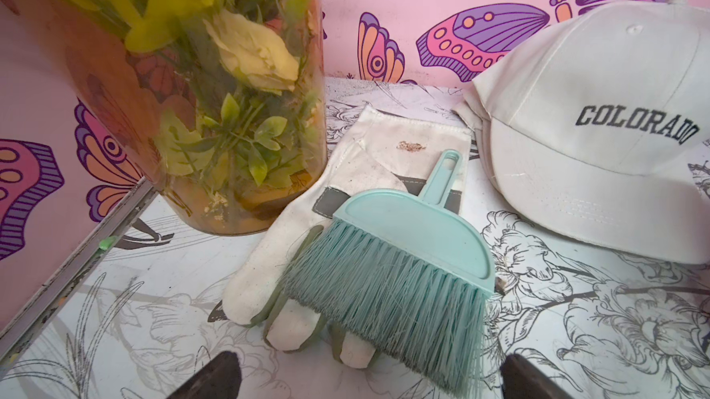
the cream cap at (603,125) gripper-relative location (m; count right and up and forward as positive) = [0.178, 0.053, 0.151]
hand lateral shift for the white work glove at (257,279) (m; positive means right) = -0.075
required lateral move for the teal brush at (407,247) = right
the teal brush at (407,247) camera depth (m) = 0.192
the white work glove at (257,279) forward offset from the gripper tips along the approach axis (m) = 0.079
